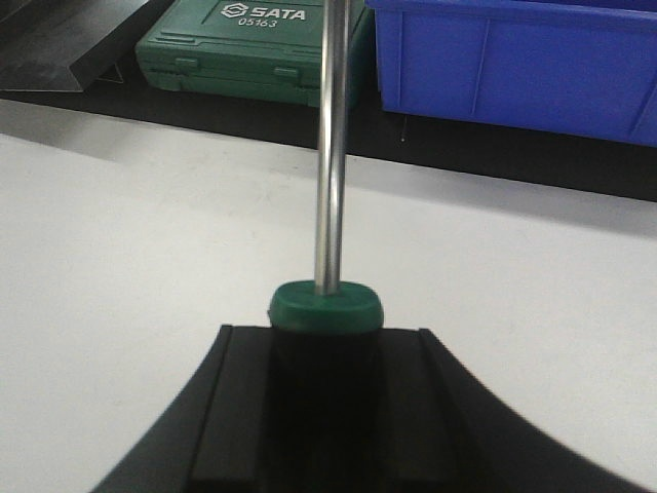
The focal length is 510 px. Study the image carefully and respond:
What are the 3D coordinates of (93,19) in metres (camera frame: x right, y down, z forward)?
(-0.426, -0.382, 0.936)

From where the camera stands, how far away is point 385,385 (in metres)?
0.094

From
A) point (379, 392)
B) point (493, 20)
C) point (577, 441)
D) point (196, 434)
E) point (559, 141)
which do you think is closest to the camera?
point (196, 434)

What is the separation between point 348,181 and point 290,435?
2.003ft

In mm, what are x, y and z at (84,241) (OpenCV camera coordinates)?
(-313, 17, 660)

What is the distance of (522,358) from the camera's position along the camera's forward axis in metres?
0.513

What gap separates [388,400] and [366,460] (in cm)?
1.2

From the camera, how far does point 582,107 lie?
2.047 ft

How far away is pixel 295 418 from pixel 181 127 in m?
0.762

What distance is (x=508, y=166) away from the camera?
67.3cm

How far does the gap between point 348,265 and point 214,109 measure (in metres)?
0.355

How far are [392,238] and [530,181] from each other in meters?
0.201

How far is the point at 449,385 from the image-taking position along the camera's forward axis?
0.087 metres

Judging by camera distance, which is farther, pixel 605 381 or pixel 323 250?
pixel 605 381

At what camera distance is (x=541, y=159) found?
2.184ft

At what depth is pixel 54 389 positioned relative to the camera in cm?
52.6

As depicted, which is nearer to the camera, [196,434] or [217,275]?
[196,434]

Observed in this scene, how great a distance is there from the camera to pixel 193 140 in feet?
2.566

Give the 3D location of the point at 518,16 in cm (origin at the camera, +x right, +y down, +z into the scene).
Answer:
(20.7, -23.1, 56.1)

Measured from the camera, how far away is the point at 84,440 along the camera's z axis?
490 mm

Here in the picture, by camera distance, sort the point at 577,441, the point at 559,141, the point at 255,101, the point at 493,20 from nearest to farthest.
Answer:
1. the point at 577,441
2. the point at 493,20
3. the point at 559,141
4. the point at 255,101

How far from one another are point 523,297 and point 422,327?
116 mm

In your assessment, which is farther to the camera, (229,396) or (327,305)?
(327,305)
